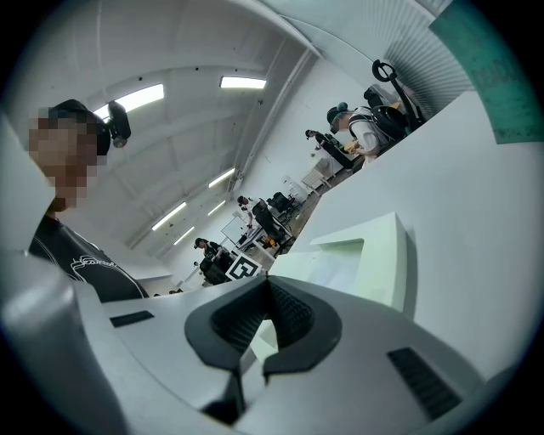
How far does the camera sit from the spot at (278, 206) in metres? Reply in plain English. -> I'd estimate 5.09 m.
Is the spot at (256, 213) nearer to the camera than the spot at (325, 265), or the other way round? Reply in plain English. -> That's the spot at (325, 265).
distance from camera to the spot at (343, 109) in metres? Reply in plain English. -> Depth: 0.88 m.
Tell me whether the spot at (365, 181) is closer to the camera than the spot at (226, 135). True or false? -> true
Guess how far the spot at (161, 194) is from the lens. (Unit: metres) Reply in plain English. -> 3.48 m from the camera.
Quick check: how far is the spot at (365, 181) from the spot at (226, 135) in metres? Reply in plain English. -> 4.90 m
